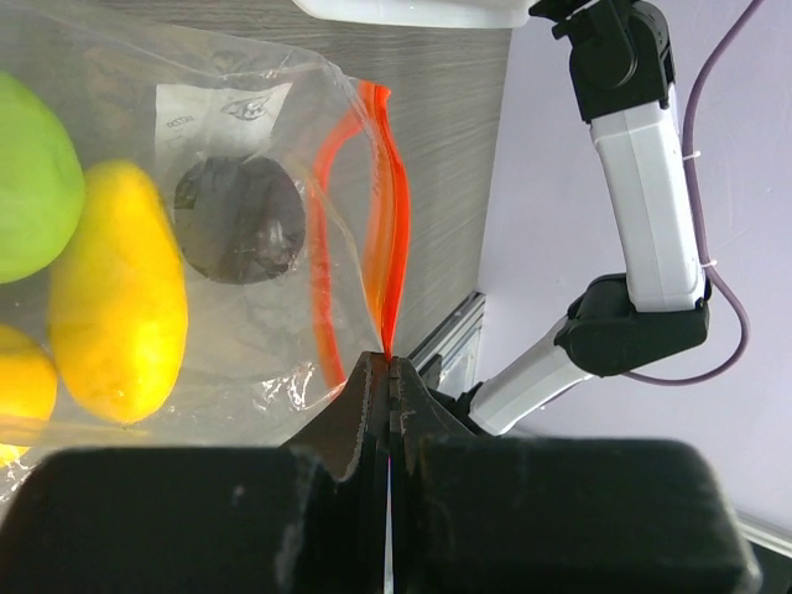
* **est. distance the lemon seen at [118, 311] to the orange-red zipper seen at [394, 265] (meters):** 0.15
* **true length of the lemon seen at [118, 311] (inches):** 5
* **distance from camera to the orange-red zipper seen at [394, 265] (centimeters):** 18
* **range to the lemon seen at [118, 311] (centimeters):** 24
